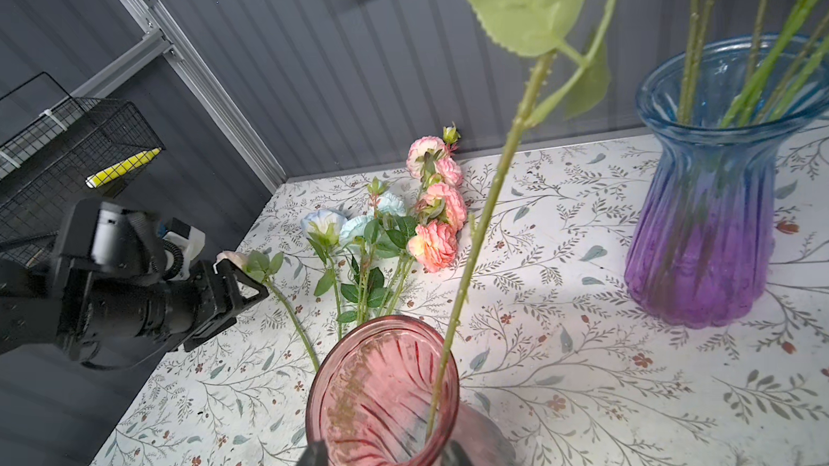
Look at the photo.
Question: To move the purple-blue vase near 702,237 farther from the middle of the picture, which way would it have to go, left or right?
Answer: Right.

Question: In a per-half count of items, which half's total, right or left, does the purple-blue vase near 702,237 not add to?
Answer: Left.

